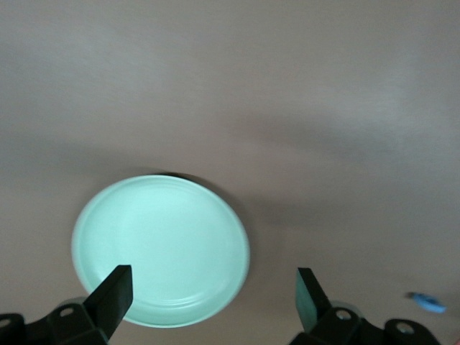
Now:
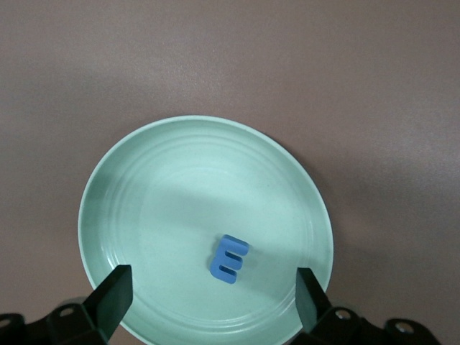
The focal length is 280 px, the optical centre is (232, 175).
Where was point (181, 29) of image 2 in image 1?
[129, 111]
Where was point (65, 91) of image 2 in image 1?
[45, 158]
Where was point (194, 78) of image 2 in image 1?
[143, 144]
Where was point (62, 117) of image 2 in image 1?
[45, 177]
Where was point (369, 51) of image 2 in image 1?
[256, 120]
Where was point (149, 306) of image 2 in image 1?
hidden
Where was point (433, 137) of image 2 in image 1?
[299, 169]
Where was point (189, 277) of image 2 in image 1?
[157, 274]
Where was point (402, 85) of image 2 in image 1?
[278, 140]
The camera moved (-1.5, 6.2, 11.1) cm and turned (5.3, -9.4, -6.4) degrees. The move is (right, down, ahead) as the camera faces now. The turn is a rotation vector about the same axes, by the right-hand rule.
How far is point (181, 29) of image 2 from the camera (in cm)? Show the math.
Match in image 1: (129, 111)
Lens distortion: small
With the camera's turn undone = (129, 111) rotated by (-5.3, 9.4, 6.4) degrees = (186, 132)
Parallax in y = 132 − 29 = 103 px
Pixels from centre = 132 − 175 = -43 px
Depth = (focal length × move down − pixels from centre × move ahead) / parallax = (280 × 6.2 − (-43) × 11.1) / 103 = (1736 − (-477.3)) / 103 = 2213.3 / 103 = 21.5 cm
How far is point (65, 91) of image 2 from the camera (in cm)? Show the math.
Match in image 1: (45, 158)
Lens distortion: small
With the camera's turn undone = (45, 158) rotated by (-5.3, 9.4, 6.4) degrees = (107, 168)
Parallax in y = 168 − 91 = 77 px
Pixels from centre = 168 − 175 = -7 px
Depth = (focal length × move down − pixels from centre × move ahead) / parallax = (280 × 6.2 − (-7) × 11.1) / 77 = (1736 − (-77.7)) / 77 = 1813.7 / 77 = 23.6 cm
